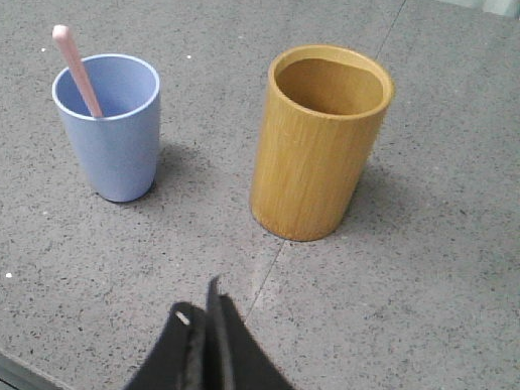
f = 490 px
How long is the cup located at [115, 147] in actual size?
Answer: 11.7 cm.
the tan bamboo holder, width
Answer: 7.6 cm.
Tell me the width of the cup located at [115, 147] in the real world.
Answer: 6.9 cm.
